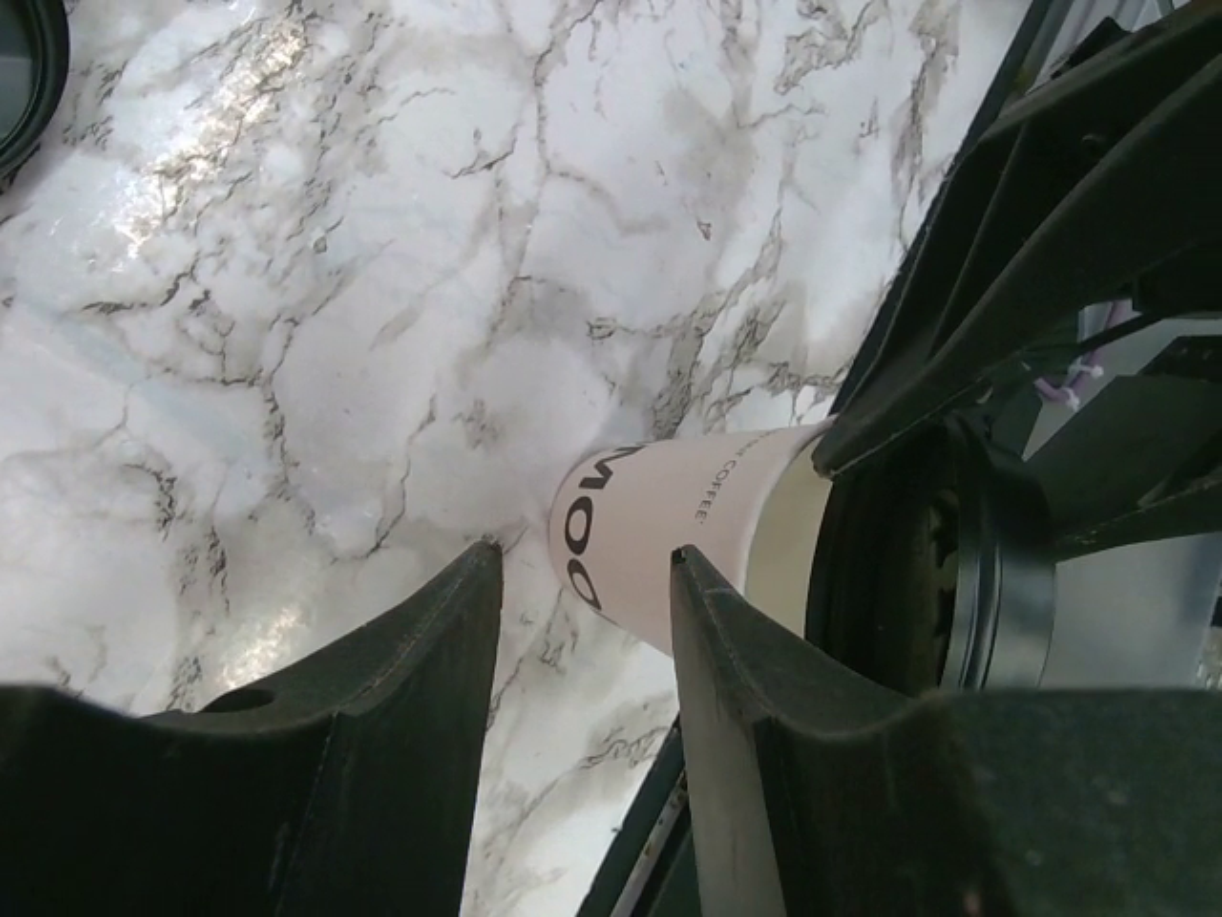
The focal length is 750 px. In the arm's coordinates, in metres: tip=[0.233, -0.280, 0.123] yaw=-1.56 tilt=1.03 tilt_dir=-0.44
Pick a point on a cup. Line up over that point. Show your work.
Cup: at (736, 495)
Going straight down, the gripper lands at: (396, 529)
Offset right in the picture ≈ 0.050 m
Offset up in the picture ≈ 0.011 m
Picture right, in the arm's axes = (cos(yaw), sin(yaw)) = (cos(-1.56), sin(-1.56)) = (0.011, -1.000)
Picture up, in the arm's axes = (-sin(yaw), cos(yaw)) = (1.000, 0.011)
Move = offset right × picture right + offset up × picture up = 0.050 × (0.011, -1.000) + 0.011 × (1.000, 0.011) = (0.012, -0.050) m
New position = tip + move = (0.233, -0.280) + (0.012, -0.050) = (0.245, -0.330) m
Distance to move = √(0.012² + (-0.050)²) = 0.051 m
Lined up already (within 0.02 m)? 0.051 ≥ 0.02, so no
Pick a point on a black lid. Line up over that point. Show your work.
Black lid: at (35, 52)
Going straight down, the gripper lands at: (396, 529)
Offset right in the picture ≈ -0.092 m
Offset up in the picture ≈ 0.115 m
Picture right, in the arm's axes = (cos(yaw), sin(yaw)) = (cos(-1.56), sin(-1.56)) = (0.011, -1.000)
Picture up, in the arm's axes = (-sin(yaw), cos(yaw)) = (1.000, 0.011)
Move = offset right × picture right + offset up × picture up = -0.092 × (0.011, -1.000) + 0.115 × (1.000, 0.011) = (0.114, 0.093) m
New position = tip + move = (0.233, -0.280) + (0.114, 0.093) = (0.347, -0.187) m
Distance to move = √(0.114² + 0.093²) = 0.147 m
Lined up already (within 0.02 m)? 0.147 ≥ 0.02, so no
